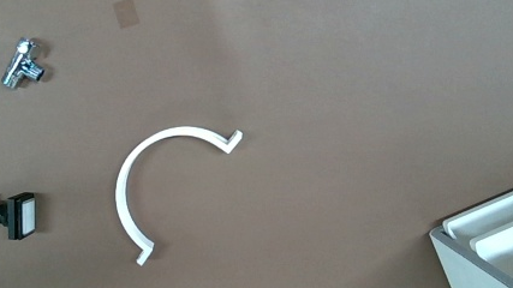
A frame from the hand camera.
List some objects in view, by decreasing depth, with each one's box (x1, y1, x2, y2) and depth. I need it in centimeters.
1. white curved plastic clip: [115, 126, 243, 265], 55.2 cm
2. silver metal pipe fitting: [2, 37, 44, 89], 53.5 cm

